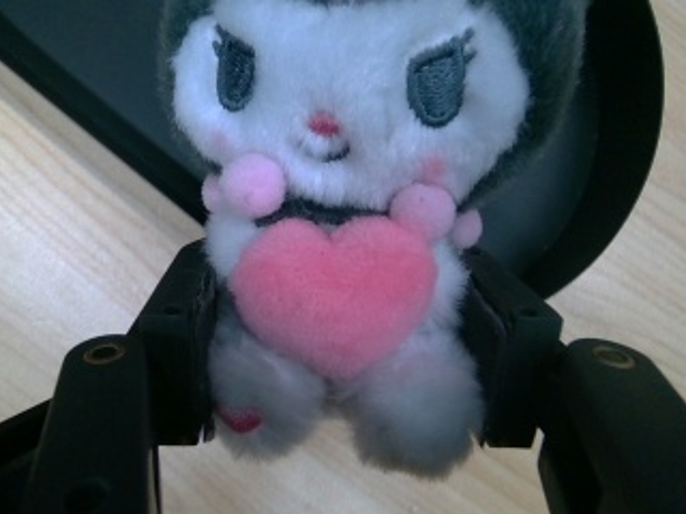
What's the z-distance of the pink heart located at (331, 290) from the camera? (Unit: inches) Its depth is about 2.4 in.
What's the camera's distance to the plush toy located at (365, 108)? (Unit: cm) Looks like 6.1 cm.
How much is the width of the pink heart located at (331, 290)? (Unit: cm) I'd put it at 2.4 cm.
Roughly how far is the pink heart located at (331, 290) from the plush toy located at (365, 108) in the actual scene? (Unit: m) They're about 0.024 m apart.
